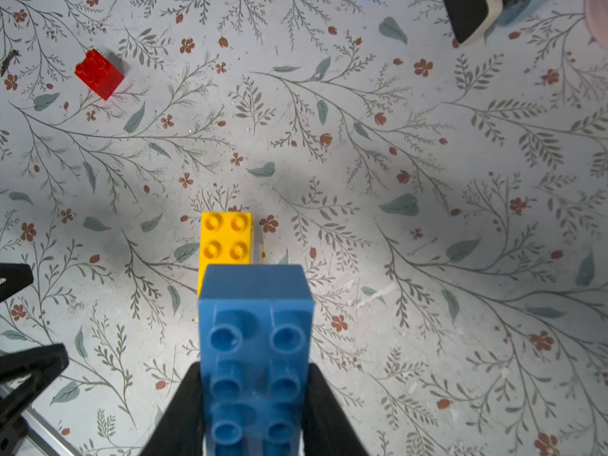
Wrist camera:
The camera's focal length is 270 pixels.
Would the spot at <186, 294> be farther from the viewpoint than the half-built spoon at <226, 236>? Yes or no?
Yes.
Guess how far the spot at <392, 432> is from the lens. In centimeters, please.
25.3
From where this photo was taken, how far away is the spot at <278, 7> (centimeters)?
28.1
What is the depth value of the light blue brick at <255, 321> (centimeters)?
7.0
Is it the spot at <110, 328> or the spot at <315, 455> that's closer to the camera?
spot at <315, 455>
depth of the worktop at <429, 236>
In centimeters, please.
27.0
